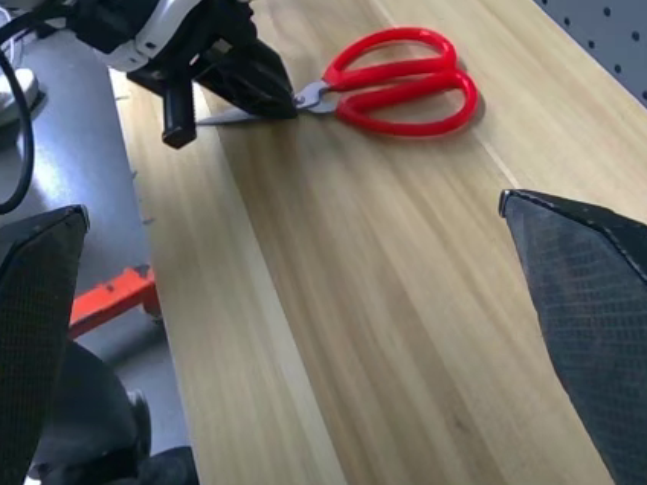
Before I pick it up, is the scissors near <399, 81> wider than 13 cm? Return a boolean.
False

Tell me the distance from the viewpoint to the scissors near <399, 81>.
35.8 cm.

